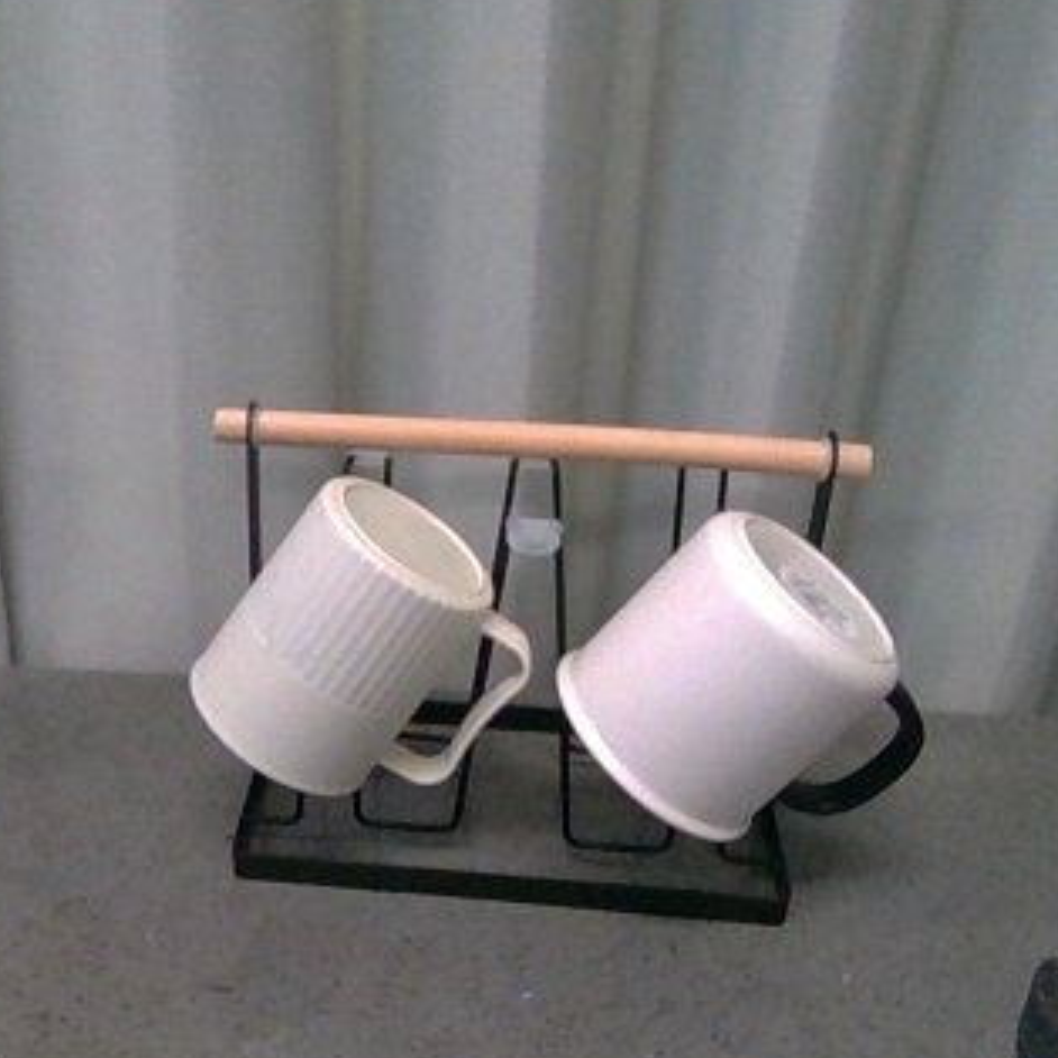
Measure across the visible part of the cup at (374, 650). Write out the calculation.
Real size ~ 11.3 cm
Edge pixels: (279, 779), (458, 539)
Apparent size = sqrt((458 - 279)**2 + (779 - 539)**2) = 299 px
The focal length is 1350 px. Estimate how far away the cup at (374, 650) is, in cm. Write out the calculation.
Distance = focal length * real size / apparent size = 1350 * 11.3 / 299 = 51.0 cm
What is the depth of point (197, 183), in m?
0.568
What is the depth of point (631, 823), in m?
0.583
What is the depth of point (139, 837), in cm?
58.4
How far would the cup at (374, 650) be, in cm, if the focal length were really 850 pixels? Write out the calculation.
Distance = focal length * real size / apparent size = 850 * 11.3 / 299 = 32.1 cm
